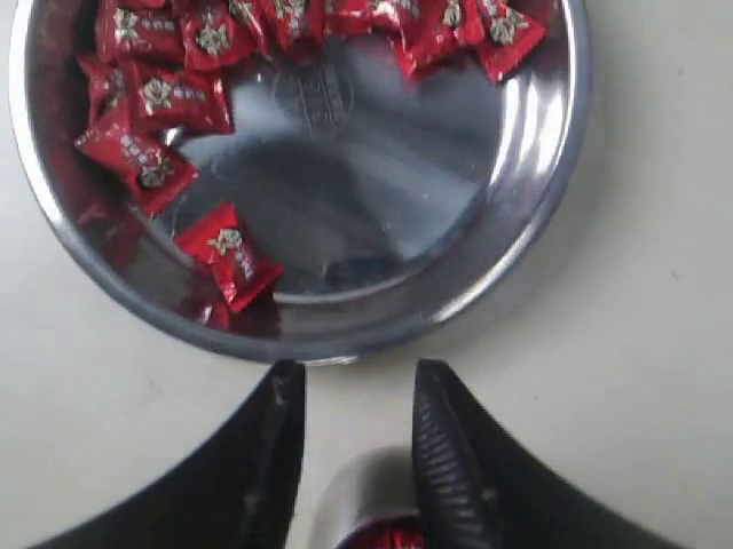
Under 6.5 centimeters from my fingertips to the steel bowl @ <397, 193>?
No.
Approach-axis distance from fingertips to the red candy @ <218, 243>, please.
130 millimeters more.
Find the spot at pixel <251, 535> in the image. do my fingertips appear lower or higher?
The fingertips are higher in the image.
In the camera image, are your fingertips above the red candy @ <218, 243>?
No.
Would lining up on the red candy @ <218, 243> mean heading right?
No.
